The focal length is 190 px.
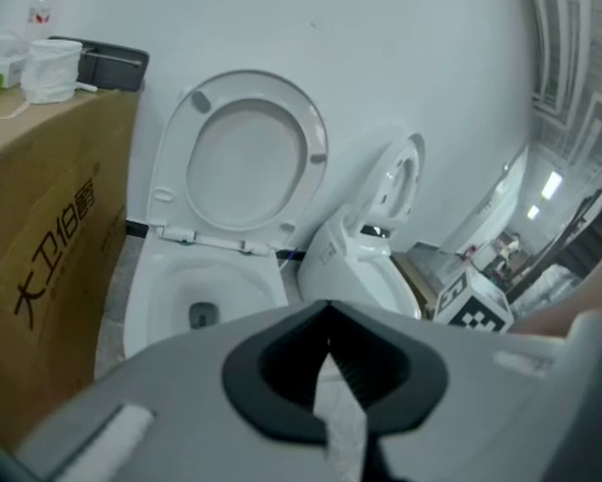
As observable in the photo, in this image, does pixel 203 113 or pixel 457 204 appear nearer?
pixel 203 113

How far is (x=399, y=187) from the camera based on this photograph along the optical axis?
35.26 inches

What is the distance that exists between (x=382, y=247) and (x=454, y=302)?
0.878 metres

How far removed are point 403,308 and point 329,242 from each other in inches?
20.08

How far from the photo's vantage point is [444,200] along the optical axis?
1.411 metres

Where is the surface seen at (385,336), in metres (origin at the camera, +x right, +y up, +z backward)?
(0.033, -0.041, -0.069)

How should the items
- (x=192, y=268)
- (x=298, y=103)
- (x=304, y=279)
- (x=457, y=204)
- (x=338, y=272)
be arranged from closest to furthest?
1. (x=298, y=103)
2. (x=192, y=268)
3. (x=338, y=272)
4. (x=304, y=279)
5. (x=457, y=204)

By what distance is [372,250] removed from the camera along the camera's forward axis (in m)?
0.903

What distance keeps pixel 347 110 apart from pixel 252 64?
401 mm

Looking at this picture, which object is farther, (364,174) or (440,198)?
(440,198)

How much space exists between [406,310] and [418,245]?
4.471ft

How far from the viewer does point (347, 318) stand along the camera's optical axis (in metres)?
0.092

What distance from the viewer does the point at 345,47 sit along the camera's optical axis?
43.0cm

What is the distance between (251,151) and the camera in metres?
0.364

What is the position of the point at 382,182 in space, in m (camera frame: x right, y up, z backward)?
(0.335, 0.239, -0.692)

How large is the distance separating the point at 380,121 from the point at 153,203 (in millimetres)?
887

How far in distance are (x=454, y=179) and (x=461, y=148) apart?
0.318 meters

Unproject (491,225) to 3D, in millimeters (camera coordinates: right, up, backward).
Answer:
(4211, 186, -2917)

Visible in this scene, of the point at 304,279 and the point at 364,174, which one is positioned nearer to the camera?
the point at 364,174

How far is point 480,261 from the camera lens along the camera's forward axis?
3.810 metres

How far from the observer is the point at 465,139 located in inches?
36.40

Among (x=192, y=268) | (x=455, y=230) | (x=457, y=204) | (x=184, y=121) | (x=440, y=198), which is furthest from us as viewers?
(x=455, y=230)

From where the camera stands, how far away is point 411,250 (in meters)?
1.867
